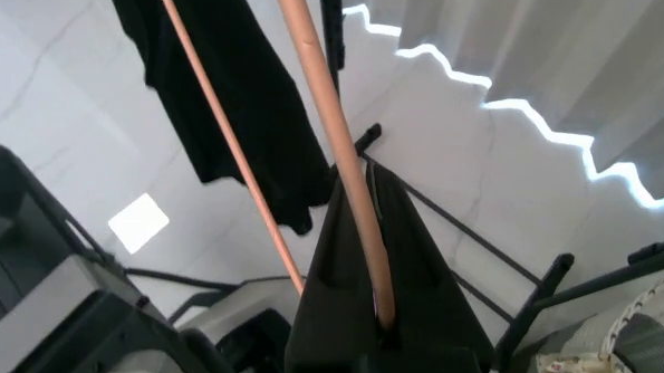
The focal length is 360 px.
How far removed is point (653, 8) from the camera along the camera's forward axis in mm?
847

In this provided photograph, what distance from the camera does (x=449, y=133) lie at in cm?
129.1

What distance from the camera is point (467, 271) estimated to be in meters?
1.077

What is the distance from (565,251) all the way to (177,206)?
1.233 metres

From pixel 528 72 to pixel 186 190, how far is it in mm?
1220

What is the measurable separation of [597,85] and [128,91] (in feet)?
5.423

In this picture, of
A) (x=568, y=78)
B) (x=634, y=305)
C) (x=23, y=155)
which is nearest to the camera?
(x=634, y=305)

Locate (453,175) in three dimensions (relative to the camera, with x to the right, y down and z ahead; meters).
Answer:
(0.409, -0.035, 1.219)

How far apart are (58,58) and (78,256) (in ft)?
5.288

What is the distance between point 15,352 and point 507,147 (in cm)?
131.2

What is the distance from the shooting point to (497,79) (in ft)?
4.227

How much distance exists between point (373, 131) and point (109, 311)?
1.045 meters

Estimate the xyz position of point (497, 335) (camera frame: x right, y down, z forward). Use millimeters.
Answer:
(456, 412, 992)

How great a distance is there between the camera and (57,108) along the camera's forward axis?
141.2 cm

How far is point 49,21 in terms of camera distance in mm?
1647

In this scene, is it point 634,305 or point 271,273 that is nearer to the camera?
point 634,305

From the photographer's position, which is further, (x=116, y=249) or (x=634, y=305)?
(x=116, y=249)

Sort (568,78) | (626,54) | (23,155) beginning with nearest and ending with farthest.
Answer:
(626,54), (568,78), (23,155)

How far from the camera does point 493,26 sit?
1.189m

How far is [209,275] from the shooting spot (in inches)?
43.70

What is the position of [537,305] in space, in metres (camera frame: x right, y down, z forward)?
(0.544, 0.315, 0.950)

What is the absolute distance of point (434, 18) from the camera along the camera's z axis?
1.352m

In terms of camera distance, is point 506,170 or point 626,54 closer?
point 626,54
